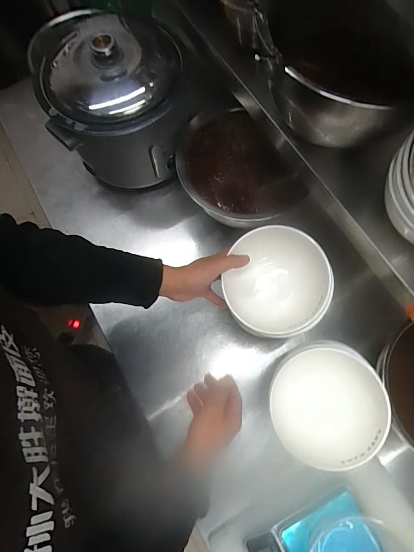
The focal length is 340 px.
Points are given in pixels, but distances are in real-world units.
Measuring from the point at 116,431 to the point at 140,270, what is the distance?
0.237m

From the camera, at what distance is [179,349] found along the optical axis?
720mm

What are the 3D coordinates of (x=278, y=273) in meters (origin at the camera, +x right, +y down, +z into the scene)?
(0.121, -0.005, 0.568)

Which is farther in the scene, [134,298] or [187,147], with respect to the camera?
[187,147]

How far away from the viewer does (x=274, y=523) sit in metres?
0.575

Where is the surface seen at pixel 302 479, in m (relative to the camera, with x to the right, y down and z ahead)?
(0.172, 0.367, 0.601)

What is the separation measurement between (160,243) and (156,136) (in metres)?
0.238

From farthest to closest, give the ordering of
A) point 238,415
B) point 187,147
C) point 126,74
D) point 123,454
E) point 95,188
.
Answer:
point 95,188 > point 187,147 > point 126,74 > point 238,415 > point 123,454

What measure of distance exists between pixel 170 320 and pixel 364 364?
395 millimetres

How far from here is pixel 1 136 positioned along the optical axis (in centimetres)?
93.2

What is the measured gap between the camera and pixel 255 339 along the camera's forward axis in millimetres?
697

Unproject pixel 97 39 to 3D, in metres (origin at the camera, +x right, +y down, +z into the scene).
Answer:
(-0.201, -0.436, 0.622)

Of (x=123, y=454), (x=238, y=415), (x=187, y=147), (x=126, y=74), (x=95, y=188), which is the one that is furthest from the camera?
(x=95, y=188)

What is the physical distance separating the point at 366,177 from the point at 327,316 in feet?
1.369

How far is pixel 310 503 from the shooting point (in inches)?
22.75

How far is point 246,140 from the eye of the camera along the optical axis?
29.10 inches

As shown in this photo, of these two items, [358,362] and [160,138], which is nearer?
[358,362]

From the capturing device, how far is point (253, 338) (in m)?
0.698

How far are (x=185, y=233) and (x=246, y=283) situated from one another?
26.7 cm

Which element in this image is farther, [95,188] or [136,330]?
[95,188]

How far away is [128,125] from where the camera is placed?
0.609 metres

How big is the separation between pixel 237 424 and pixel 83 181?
0.699 metres

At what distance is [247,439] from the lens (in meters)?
0.658
